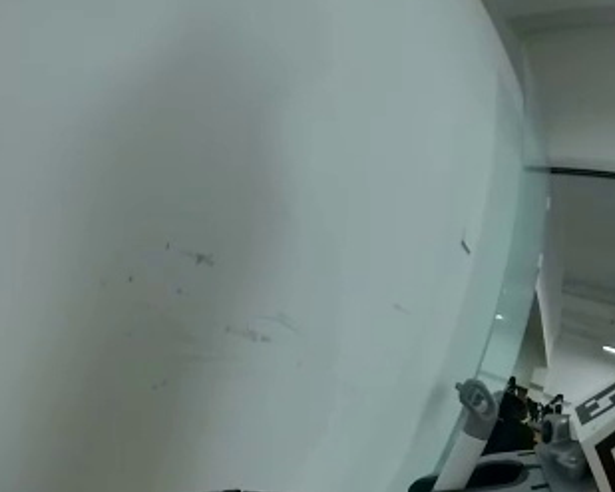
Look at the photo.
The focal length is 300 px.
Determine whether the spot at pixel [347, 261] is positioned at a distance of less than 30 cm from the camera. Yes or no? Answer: No.
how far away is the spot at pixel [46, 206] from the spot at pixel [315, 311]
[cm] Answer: 40.9 cm.
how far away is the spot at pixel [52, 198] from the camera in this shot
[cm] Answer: 25.1 cm.
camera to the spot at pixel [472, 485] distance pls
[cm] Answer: 18.5 cm.
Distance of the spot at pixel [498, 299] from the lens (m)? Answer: 1.231 m.
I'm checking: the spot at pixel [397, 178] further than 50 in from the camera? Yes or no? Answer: No.
